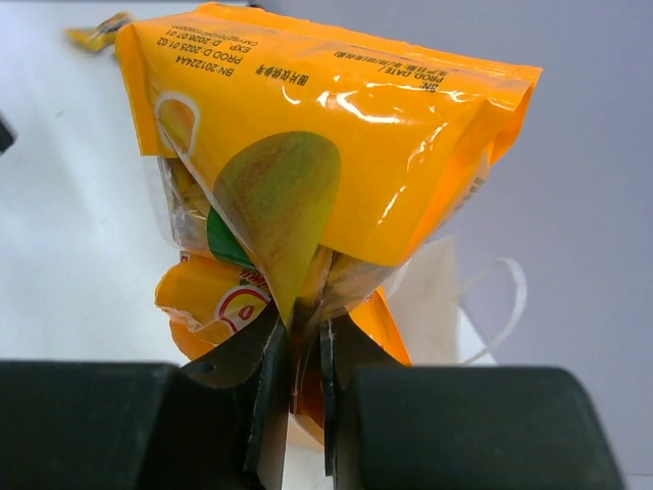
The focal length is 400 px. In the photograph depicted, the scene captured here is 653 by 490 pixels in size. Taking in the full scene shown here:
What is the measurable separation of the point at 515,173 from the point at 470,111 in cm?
56.3

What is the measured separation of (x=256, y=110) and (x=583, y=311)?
631 mm

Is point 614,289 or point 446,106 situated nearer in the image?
point 446,106

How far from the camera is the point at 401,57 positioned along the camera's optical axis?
4.38 inches

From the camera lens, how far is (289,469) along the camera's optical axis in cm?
51.7

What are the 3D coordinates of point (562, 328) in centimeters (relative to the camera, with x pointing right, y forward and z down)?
(36.6, 61.4, 11.9)

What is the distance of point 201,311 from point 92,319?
0.43m

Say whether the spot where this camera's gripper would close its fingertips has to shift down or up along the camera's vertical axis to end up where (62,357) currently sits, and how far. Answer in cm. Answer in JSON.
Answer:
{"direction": "down", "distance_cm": 11.2}

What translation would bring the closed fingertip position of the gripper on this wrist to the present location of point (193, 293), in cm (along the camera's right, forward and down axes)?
(-4.7, 1.0, 0.0)

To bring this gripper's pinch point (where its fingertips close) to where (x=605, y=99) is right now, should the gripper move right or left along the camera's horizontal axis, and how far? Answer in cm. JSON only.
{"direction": "right", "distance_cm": 34.5}

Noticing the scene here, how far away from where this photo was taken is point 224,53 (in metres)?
0.12

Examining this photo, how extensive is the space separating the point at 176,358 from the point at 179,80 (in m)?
0.48

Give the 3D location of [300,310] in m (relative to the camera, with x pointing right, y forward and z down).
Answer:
(-0.007, 0.111, 0.017)

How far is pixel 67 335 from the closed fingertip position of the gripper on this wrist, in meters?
0.47

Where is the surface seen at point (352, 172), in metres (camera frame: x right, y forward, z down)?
(0.006, 0.099, -0.019)

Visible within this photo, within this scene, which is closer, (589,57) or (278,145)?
(278,145)

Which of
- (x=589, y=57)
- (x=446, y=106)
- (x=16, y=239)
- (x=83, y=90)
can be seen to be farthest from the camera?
(x=83, y=90)

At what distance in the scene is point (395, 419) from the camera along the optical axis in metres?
0.03

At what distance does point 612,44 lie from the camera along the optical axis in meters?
0.46

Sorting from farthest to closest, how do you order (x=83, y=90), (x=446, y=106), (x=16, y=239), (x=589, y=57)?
(x=83, y=90) → (x=16, y=239) → (x=589, y=57) → (x=446, y=106)

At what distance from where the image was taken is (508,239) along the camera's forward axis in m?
0.64

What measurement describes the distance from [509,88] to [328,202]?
0.06 meters

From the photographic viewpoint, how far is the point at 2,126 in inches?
16.74

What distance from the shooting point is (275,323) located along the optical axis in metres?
0.10

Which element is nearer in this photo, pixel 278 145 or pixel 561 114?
pixel 278 145

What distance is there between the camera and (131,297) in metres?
0.54

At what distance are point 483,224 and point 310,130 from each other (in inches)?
24.59
